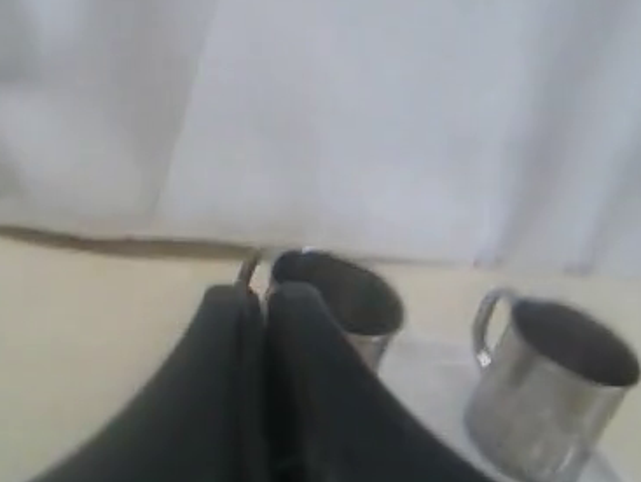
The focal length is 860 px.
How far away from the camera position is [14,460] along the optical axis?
1.501 feet

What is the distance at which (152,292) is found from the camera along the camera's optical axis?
622 mm

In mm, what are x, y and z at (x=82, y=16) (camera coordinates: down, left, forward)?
(-141, 150, 525)

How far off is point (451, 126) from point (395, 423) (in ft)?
1.986

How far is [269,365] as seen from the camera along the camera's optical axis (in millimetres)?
104

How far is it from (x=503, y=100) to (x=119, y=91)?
0.983 feet

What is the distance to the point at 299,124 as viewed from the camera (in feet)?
2.045

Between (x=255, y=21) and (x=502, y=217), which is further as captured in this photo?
(x=502, y=217)

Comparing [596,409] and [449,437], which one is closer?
[596,409]

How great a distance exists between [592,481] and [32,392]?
351mm

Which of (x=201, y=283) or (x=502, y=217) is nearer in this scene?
(x=201, y=283)

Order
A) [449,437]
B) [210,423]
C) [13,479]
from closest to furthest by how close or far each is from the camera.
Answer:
[210,423]
[13,479]
[449,437]

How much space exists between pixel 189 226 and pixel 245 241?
0.050 m

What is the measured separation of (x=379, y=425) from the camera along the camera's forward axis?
8.3cm

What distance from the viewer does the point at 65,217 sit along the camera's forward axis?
1.955 feet

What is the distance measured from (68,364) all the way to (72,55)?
19.4 cm

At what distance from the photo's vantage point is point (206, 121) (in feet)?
1.952

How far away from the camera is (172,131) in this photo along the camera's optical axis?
0.591m

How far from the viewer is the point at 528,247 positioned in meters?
0.767

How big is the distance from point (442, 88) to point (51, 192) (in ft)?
0.974

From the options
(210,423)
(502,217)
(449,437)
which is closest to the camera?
(210,423)

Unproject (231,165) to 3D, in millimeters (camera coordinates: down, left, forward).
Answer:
(-55, 65, 622)

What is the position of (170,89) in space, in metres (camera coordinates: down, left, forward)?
(-0.102, 0.102, 0.573)
